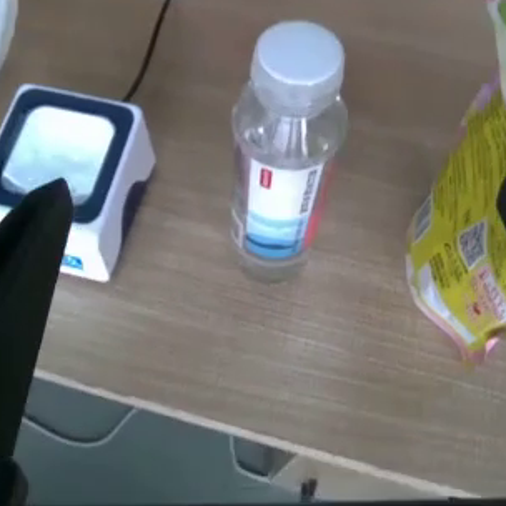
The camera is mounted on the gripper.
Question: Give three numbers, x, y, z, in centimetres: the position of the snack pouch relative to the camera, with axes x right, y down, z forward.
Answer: (12.6, 3.4, 29.0)

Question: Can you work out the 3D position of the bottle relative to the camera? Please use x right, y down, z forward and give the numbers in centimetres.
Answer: (2.4, -4.4, 22.6)

